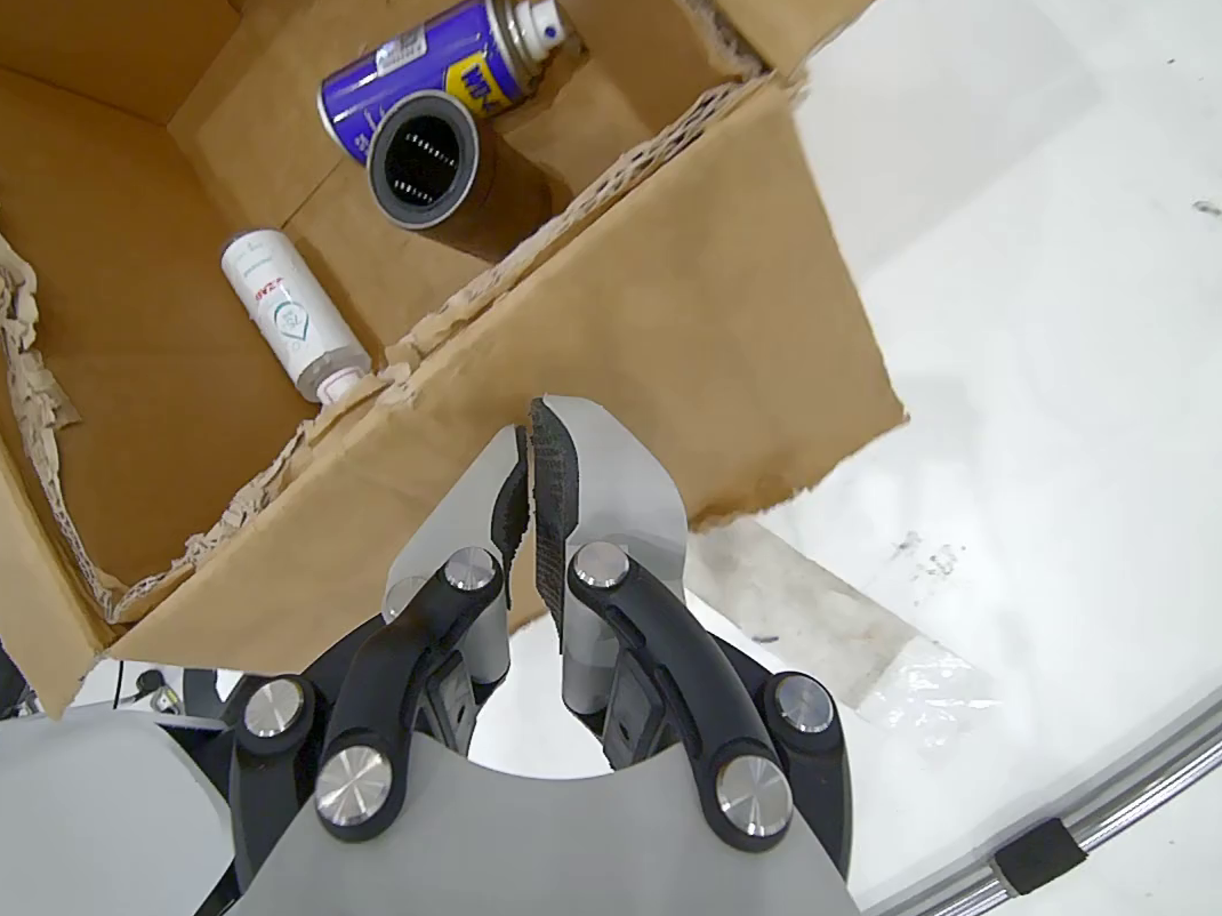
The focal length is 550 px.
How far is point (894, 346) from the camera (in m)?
0.222
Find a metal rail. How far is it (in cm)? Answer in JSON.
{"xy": [1132, 778], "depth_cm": 20.3}
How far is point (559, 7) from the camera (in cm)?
21.8
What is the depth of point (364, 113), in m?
0.232
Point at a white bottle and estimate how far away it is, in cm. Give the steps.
Location: (291, 316)
Edge pixels: (261, 335), (325, 292)
Span in the image = √((325 − 261)² + (335 − 292)²) = 77 px
Physical span ≈ 3.6 cm
Distance from the camera = focal length × physical span ÷ span in the image = 550 × 3.6 ÷ 77 = 25.7 cm
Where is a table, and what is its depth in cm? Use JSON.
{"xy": [1074, 230], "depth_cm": 19.6}
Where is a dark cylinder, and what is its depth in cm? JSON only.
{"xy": [425, 161], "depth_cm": 20.8}
